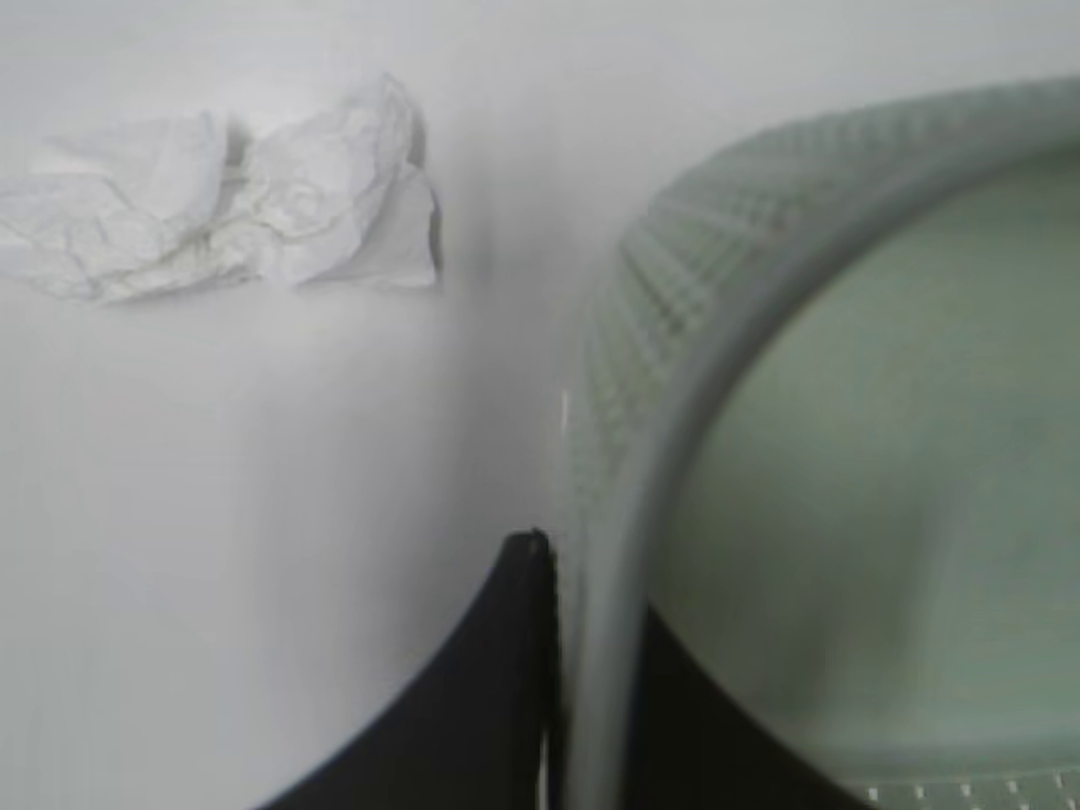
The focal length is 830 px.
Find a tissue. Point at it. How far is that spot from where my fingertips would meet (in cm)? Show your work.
Where the fingertips would meet: at (560, 605), depth ≈ 12.0 cm
Tissue: at (125, 211), depth ≈ 17.1 cm
Forward = object depth - fingertip depth = 17.1 - 12.0 = 5.1 cm
Right of the fingertips ≈ -8.8 cm
Down from the fingertips ≈ -6.7 cm
Total distance = √(forward² + right² + down²) = √(5.1² + (-8.8)² + (-6.7)²) = 12.2 cm
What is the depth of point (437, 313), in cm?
20.6
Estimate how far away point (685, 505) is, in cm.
15.6
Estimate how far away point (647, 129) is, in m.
0.20
